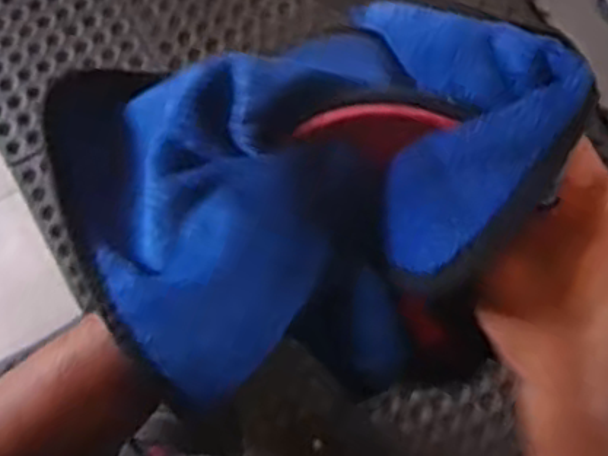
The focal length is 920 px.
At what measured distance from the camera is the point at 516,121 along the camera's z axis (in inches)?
14.77

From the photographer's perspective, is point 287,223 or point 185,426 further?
point 185,426

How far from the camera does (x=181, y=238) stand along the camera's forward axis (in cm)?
40.3

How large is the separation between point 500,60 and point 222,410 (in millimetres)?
585

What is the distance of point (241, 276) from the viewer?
399 mm

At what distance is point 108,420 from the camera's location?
44.8 centimetres

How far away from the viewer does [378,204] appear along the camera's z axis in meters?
0.407

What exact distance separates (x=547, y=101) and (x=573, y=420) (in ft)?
0.470

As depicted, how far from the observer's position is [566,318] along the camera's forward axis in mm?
392

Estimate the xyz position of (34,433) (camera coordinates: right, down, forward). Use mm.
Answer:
(-124, 94, 425)

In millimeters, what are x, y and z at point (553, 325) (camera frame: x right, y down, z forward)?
(105, 41, 395)

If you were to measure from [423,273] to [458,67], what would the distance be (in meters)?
0.093

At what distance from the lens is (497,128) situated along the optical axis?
37.8 centimetres

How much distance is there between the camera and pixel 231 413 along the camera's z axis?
90.8 cm

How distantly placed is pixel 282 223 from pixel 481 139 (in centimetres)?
9.2

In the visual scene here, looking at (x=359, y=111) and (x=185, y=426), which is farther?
(x=185, y=426)

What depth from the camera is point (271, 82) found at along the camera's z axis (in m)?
0.404

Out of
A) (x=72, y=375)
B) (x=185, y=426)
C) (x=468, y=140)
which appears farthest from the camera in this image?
(x=185, y=426)

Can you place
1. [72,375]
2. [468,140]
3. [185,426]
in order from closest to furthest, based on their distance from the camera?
[468,140]
[72,375]
[185,426]

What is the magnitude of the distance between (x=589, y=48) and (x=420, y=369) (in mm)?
1272

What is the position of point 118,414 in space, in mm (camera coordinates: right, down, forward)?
(-90, 91, 450)

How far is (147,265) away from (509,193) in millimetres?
160
